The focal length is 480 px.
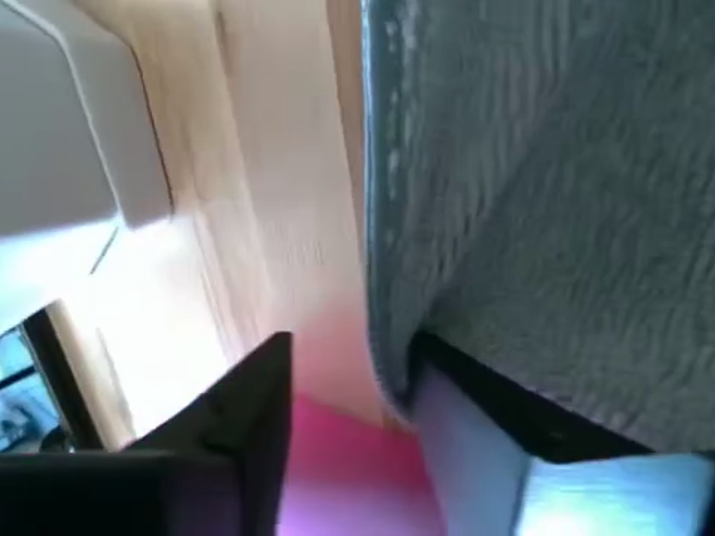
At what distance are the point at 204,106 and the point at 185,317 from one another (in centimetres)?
10.8

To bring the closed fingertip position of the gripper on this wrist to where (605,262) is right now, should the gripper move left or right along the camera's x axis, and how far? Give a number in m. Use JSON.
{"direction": "right", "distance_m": 0.049}

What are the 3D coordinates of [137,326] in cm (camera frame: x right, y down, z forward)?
(-12.6, 3.4, 26.5)

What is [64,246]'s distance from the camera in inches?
6.52

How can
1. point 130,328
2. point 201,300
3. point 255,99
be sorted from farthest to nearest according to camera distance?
point 130,328
point 201,300
point 255,99

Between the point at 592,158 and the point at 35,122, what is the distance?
160 mm

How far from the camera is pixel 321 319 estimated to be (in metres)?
0.17

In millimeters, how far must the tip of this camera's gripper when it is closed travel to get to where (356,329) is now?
47

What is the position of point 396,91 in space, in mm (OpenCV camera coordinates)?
(8, -37, 103)

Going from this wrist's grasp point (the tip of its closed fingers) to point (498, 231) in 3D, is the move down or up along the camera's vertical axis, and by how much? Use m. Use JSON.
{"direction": "up", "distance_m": 0.028}

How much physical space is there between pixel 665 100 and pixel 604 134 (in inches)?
0.39

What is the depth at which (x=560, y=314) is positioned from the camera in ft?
0.35

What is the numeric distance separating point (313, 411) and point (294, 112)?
0.367 ft

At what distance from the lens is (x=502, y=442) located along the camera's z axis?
6.6 cm

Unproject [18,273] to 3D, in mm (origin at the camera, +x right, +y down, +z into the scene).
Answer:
(-119, 2, 158)

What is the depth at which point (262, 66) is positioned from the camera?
13.7cm

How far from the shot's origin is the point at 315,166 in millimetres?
140

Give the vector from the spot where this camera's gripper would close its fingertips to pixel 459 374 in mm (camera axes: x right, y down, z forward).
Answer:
(17, -2, -26)

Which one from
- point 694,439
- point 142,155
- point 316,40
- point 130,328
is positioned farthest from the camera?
point 130,328

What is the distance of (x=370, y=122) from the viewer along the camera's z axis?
0.358 ft

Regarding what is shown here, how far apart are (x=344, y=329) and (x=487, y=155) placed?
0.08m

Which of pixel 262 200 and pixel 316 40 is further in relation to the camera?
pixel 262 200

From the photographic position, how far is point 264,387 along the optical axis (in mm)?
75

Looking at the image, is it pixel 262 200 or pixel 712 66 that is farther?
pixel 262 200

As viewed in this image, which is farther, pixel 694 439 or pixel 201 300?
pixel 201 300

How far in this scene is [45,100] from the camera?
150mm

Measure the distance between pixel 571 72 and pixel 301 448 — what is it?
144 mm
